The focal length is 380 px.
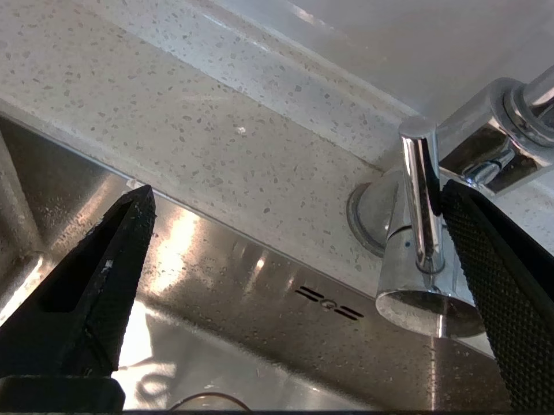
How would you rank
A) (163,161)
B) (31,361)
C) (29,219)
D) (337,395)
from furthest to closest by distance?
(337,395)
(29,219)
(163,161)
(31,361)

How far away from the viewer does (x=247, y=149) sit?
251 millimetres

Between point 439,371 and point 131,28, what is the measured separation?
344 mm

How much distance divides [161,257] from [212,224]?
76 mm

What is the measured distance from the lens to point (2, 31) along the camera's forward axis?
222mm

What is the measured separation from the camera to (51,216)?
282 millimetres

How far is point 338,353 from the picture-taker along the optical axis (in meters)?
0.323

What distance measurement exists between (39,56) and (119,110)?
5.8 centimetres

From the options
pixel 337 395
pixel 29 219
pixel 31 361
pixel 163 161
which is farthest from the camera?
pixel 337 395

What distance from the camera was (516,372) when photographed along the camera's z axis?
0.262 feet

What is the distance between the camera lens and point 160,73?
10.07 inches

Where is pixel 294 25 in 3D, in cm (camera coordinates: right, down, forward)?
(1.2, -12.7, 26.3)

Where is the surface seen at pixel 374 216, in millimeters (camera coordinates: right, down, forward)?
(65, 6, 251)

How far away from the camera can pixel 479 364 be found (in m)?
0.266

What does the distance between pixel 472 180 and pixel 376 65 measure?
116 millimetres

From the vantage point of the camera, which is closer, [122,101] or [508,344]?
[508,344]

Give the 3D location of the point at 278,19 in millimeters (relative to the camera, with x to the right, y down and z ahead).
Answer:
(1, -132, 265)

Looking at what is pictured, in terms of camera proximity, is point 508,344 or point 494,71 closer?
point 508,344

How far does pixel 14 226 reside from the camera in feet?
1.003

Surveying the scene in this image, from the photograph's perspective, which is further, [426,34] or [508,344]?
[426,34]

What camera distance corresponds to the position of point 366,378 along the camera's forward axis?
0.353 m

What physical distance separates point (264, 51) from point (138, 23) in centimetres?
9.0

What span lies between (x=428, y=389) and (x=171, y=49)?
0.348 m
